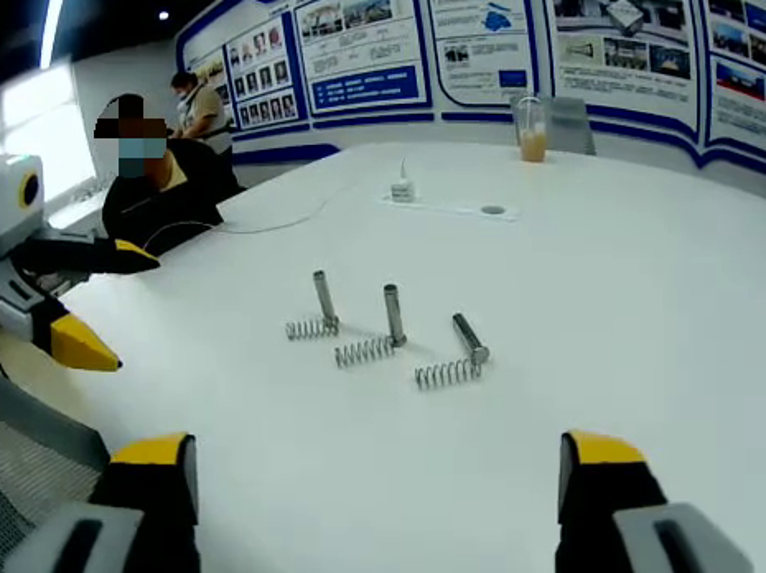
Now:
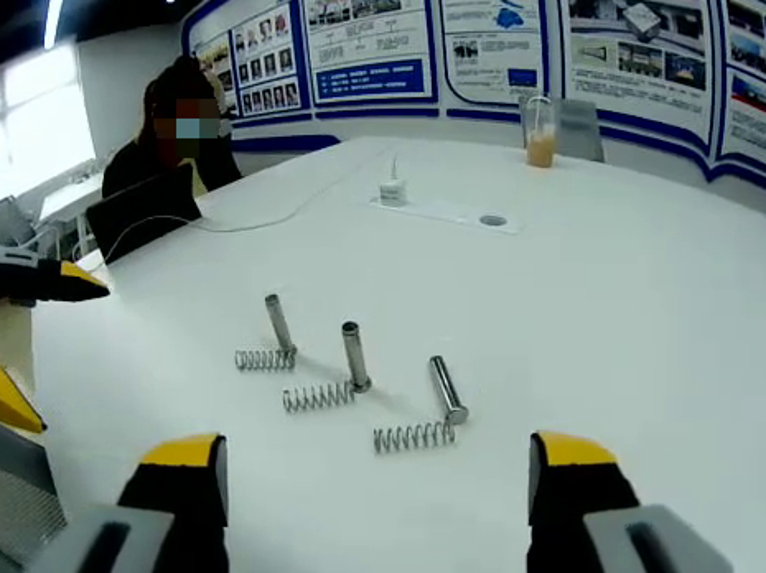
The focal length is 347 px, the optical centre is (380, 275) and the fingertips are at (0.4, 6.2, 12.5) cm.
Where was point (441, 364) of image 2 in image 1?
[461, 320]
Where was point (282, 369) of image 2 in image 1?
[328, 335]
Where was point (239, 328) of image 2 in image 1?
[283, 308]
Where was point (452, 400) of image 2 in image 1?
[474, 345]
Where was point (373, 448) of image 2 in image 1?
[414, 384]
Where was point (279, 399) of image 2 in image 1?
[330, 356]
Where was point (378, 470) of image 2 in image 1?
[416, 405]
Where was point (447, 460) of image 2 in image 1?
[475, 393]
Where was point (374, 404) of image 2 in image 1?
[410, 354]
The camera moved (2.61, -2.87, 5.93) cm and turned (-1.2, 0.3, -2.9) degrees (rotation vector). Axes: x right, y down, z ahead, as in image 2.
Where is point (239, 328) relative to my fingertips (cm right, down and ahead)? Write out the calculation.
Match in image 1: (283, 308)
Lens distortion: too large to triangulate
Estimated depth ≈ 32.2 cm
Right of the camera ≈ -13.9 cm
Down from the camera ≈ 5.3 cm
From the fingertips = (right, down, depth) - fingertips = (-13.9, 5.3, 32.2) - (0.4, 6.2, 12.5) = (-14.3, -0.9, 19.7) cm
Between the fingers? no
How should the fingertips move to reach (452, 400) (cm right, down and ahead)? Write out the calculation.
Match in image 1: (474, 345)
Lens distortion: too large to triangulate
Estimated depth ≈ 21.7 cm
Right of the camera ≈ 4.8 cm
Down from the camera ≈ 8.4 cm
From the fingertips = (right, down, depth) - fingertips = (4.8, 8.4, 21.7) - (0.4, 6.2, 12.5) = (4.4, 2.2, 9.2) cm
Between the fingers? no
